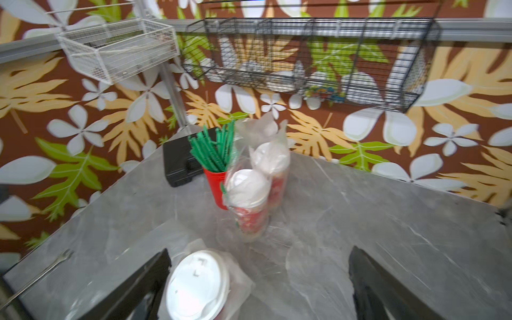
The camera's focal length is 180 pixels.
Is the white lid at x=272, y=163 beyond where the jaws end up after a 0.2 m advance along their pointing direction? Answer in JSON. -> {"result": true}
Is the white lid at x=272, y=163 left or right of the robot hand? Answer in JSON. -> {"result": "right"}
